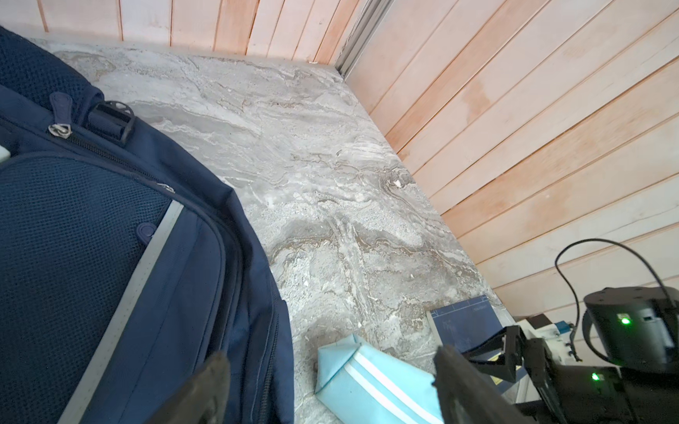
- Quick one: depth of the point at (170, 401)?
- Approx. 0.068 m
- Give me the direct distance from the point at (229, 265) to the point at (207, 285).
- Approx. 0.025 m
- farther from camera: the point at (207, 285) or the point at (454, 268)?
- The point at (454, 268)
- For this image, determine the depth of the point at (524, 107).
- Approx. 0.510 m
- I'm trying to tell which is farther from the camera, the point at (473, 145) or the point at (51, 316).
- The point at (473, 145)
